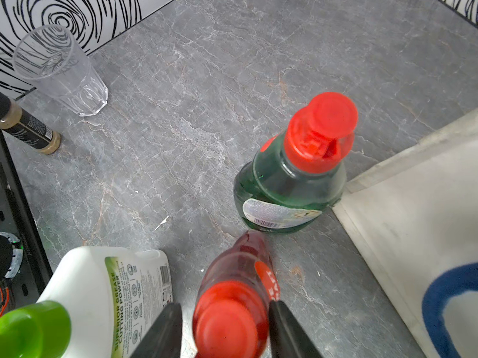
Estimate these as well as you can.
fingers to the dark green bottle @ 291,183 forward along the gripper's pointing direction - 49 mm
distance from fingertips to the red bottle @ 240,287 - 19 mm
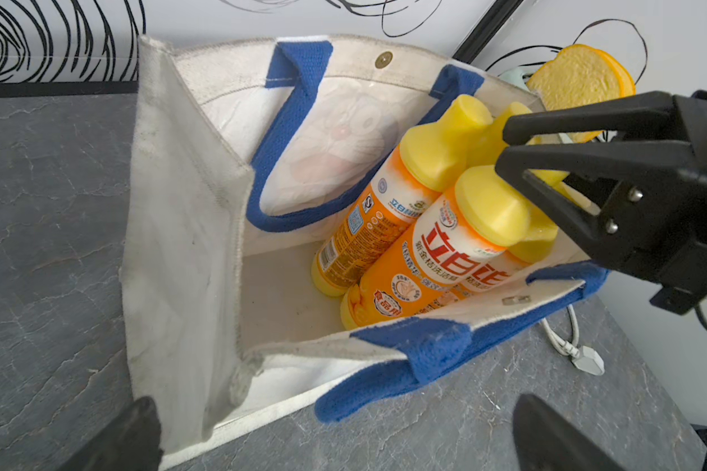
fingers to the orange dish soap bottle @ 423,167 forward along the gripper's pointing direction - 185 mm
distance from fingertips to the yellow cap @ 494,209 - 170 mm
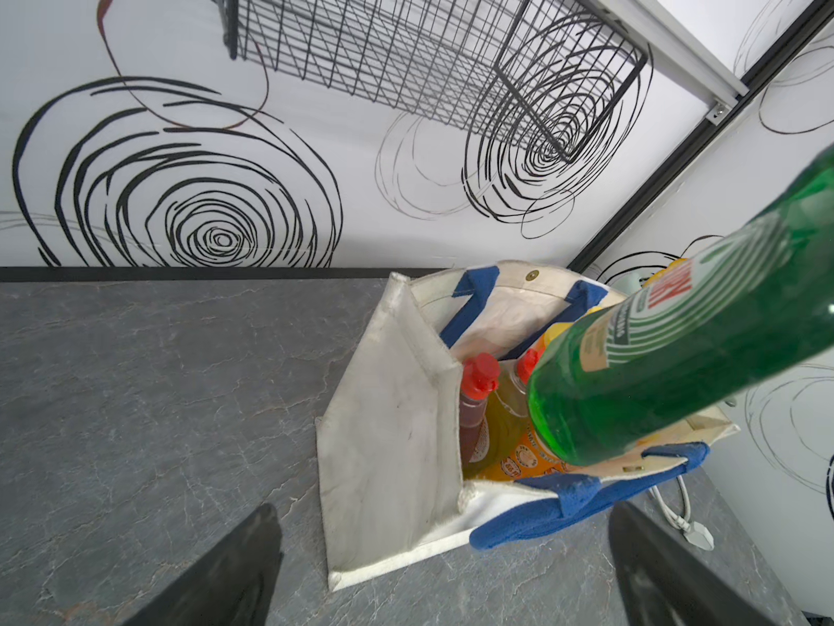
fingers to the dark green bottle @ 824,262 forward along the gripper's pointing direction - 30 mm
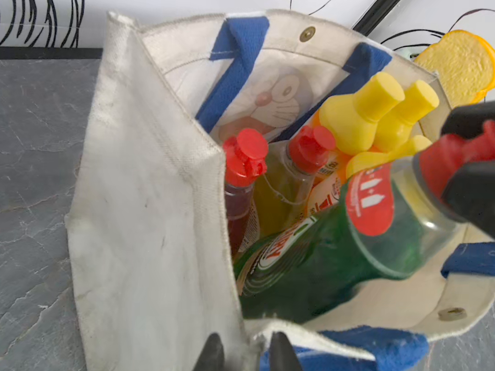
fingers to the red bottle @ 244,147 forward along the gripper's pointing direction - 105 mm
